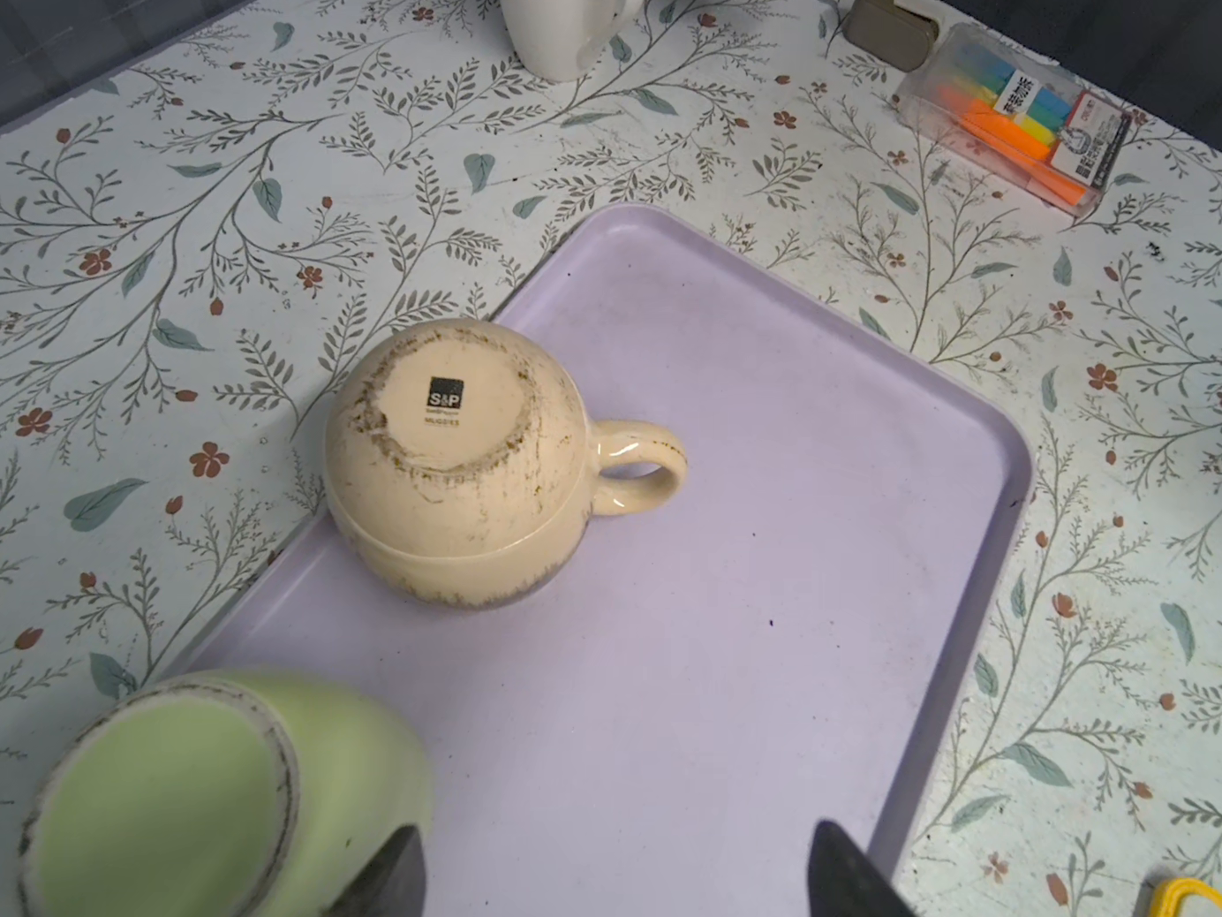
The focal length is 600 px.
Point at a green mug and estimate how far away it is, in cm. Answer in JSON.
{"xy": [217, 807], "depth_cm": 13.6}
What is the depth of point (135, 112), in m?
0.348
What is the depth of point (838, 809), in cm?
24.3
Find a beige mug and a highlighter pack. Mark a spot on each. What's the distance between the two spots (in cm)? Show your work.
Beige mug: pixel (470, 453), depth ≈ 18.8 cm
Highlighter pack: pixel (982, 100), depth ≈ 40.5 cm
Gap in the image plane ≈ 38.5 cm
Depth gap = 40.5 - 18.8 = 21.7 cm
Straight-line distance = √(gap in the image plane² + depth gap²) = √(38.5² + 21.7²) = 44.2 cm
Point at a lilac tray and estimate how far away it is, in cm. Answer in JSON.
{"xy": [712, 692], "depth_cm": 25.5}
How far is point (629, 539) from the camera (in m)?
0.278
